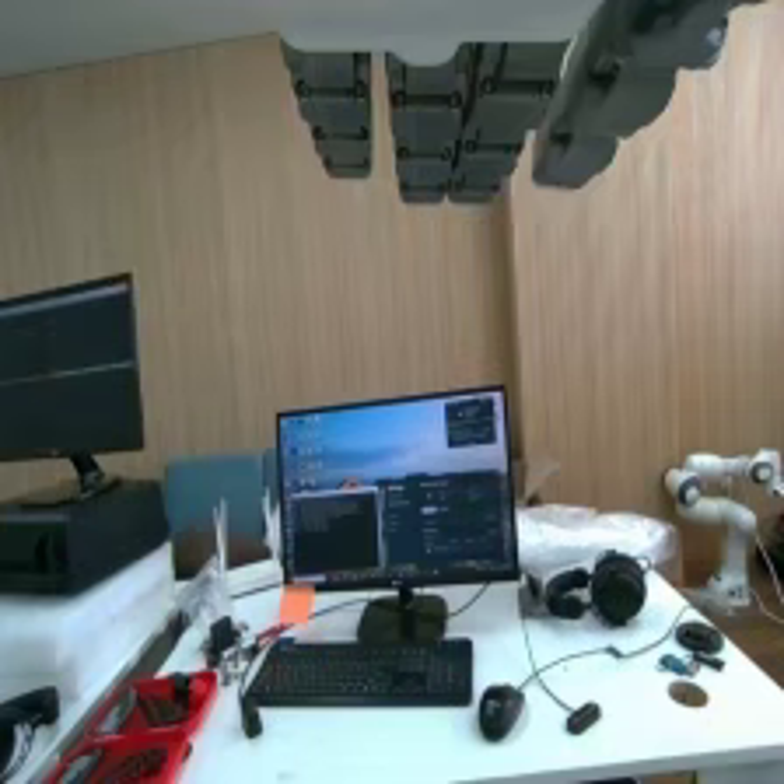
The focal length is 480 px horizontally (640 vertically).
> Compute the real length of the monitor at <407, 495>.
approx. 531 mm
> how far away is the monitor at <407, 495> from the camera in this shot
approx. 1084 mm
